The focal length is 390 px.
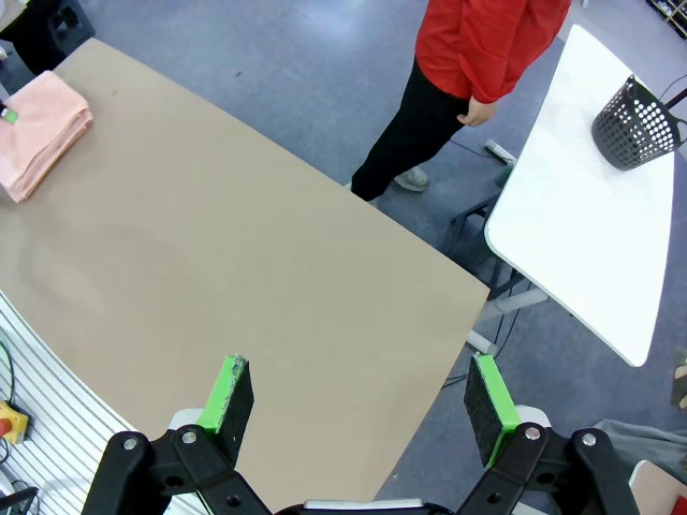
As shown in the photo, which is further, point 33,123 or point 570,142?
point 570,142

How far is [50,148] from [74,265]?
26.9 cm

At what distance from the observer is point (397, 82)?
6.549 ft

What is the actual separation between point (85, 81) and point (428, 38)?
85.4cm

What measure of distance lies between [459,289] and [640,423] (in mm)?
1943

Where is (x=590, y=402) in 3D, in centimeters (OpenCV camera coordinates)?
(126.9, 71.4, 163.3)

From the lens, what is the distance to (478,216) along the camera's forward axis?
179.0cm

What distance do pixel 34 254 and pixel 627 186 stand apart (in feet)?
5.090

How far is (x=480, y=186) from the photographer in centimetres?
190.7

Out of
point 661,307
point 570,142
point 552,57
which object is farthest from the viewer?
point 552,57

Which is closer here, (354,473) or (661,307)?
(354,473)

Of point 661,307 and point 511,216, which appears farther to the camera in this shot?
point 661,307

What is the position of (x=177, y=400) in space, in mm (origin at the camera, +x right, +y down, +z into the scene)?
(-289, 235, 599)

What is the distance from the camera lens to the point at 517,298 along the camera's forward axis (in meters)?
1.172

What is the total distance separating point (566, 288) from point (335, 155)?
1274 millimetres

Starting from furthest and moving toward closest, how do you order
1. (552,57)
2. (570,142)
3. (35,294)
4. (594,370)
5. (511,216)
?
1. (552,57)
2. (594,370)
3. (570,142)
4. (511,216)
5. (35,294)

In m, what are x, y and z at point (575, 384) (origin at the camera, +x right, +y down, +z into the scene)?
(1.158, 0.603, 1.645)

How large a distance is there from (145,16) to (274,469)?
2587 mm

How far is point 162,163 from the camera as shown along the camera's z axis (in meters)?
0.709

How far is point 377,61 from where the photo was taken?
2.015m

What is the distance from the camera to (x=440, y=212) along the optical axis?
181.7cm

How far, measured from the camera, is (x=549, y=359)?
1.657 m

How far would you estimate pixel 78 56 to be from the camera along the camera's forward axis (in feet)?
2.445
